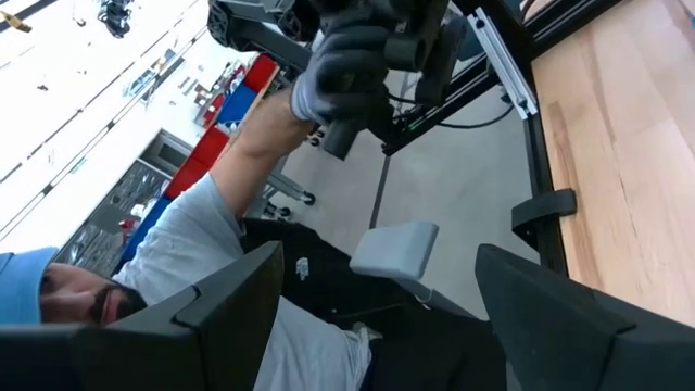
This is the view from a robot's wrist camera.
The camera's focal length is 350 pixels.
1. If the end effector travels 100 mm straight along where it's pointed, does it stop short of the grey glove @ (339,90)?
yes
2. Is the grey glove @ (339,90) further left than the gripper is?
yes
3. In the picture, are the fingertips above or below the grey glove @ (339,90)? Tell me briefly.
The fingertips appear below the grey glove @ (339,90) in the picture.
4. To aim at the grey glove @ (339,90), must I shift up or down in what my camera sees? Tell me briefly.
Should be up.
